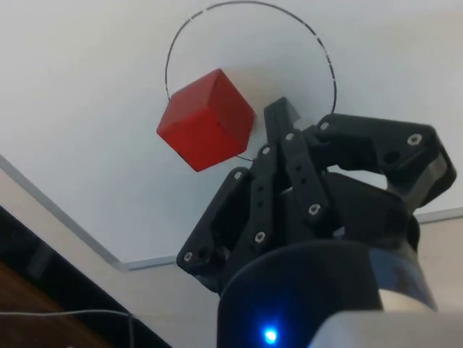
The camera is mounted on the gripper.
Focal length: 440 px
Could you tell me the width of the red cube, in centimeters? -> 6.7
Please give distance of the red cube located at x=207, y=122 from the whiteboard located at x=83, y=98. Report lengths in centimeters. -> 13.3
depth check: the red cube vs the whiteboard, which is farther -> whiteboard
